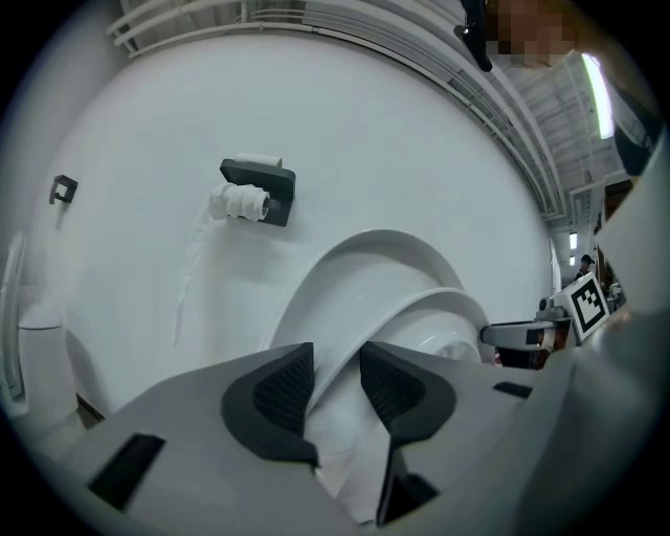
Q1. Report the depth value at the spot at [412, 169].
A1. 19.4 in

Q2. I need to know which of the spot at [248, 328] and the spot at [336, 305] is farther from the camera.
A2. the spot at [248, 328]

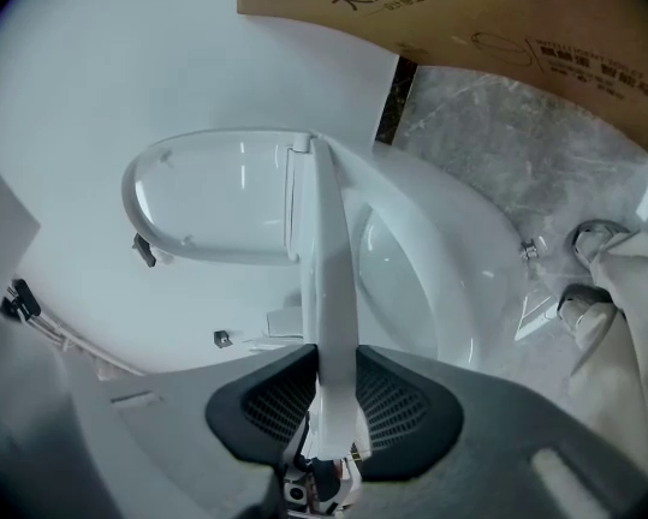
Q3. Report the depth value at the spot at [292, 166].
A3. 16.0 in

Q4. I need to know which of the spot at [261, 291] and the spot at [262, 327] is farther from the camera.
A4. the spot at [262, 327]

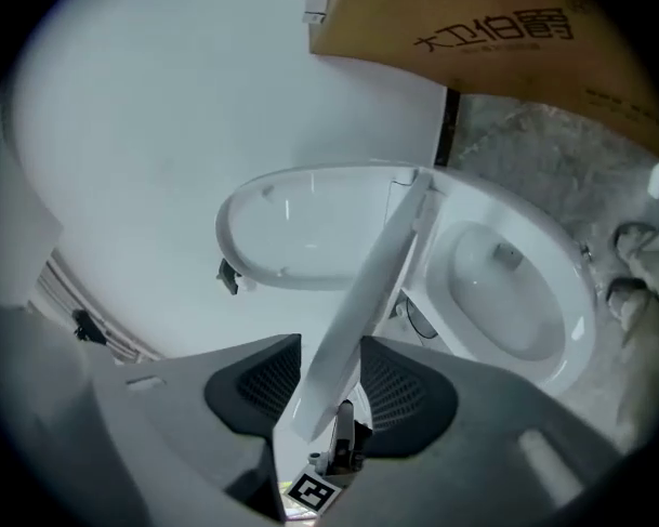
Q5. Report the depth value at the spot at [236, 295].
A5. 33.7 in

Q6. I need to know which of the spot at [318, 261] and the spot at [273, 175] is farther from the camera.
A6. the spot at [318, 261]

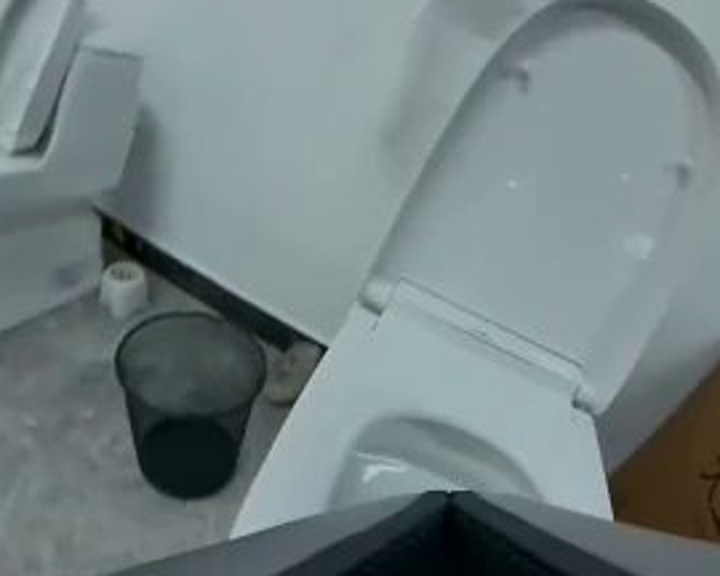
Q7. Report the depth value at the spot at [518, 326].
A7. 21.2 in

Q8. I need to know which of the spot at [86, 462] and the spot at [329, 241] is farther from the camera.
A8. the spot at [329, 241]

